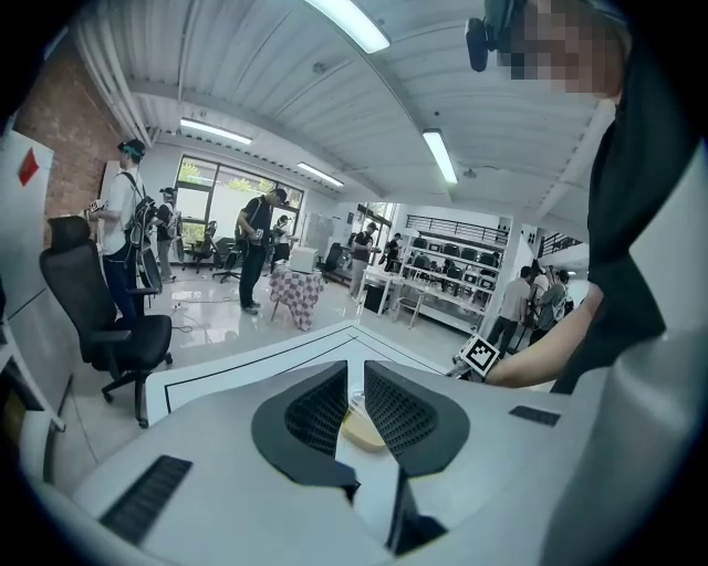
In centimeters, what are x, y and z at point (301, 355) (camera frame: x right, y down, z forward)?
(-17.7, 24.3, 49.7)

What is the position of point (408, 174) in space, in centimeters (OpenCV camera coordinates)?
(113.2, -230.6, 320.3)

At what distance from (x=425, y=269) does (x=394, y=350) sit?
11.033ft

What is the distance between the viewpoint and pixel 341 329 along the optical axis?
71.9 cm

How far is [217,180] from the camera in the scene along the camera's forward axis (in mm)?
3214

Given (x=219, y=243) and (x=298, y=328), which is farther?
(x=219, y=243)

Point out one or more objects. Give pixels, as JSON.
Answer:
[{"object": "tray", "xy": [356, 428]}]

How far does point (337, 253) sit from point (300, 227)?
1630mm

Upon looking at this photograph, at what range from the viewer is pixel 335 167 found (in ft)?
10.470

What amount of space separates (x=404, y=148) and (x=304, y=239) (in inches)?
144.87

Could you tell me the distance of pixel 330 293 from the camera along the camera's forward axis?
3.954m

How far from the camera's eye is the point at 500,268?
290.1 centimetres

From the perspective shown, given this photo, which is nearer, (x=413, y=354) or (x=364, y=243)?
(x=413, y=354)

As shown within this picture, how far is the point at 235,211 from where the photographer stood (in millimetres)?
3849

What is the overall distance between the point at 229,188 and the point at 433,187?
5233mm

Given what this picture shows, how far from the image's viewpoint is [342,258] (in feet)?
16.494

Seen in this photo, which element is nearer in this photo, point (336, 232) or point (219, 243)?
point (219, 243)

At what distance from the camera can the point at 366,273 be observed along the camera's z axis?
3.324 metres
